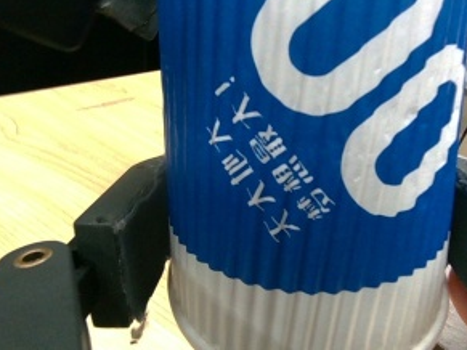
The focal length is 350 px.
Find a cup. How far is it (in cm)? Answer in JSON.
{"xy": [313, 50], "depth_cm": 5.2}
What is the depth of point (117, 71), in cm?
127.5
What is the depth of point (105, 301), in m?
0.067
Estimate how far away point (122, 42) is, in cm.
125.1
